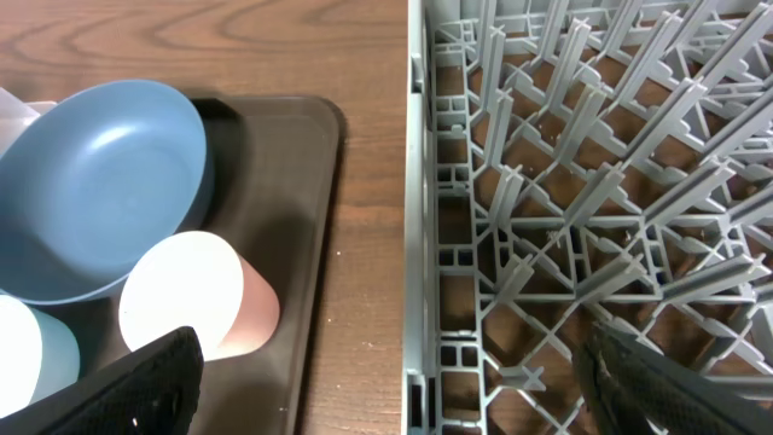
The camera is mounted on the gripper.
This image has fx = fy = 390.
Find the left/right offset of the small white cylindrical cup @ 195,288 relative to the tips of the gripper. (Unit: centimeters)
left 10.8 cm

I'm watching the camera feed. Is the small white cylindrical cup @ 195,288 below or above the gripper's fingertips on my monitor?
above

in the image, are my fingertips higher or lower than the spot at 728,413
higher

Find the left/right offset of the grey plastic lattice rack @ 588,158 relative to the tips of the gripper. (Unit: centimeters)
right 16.2 cm

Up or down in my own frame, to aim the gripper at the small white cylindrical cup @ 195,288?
down

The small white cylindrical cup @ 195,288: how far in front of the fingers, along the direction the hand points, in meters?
about 0.114 m

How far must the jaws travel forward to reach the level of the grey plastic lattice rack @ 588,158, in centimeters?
about 23.1 cm

